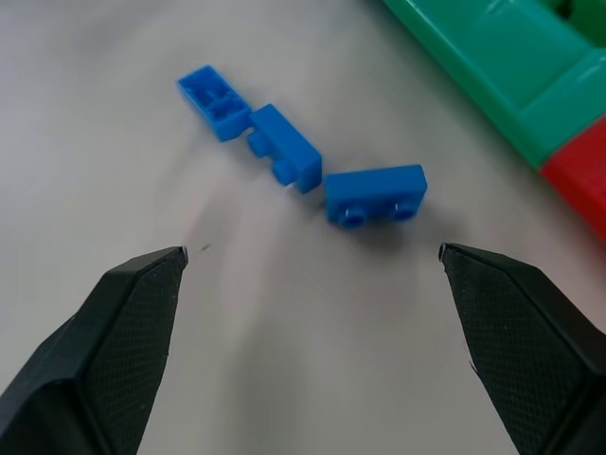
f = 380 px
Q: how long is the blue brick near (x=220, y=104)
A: My estimate is 0.033 meters.
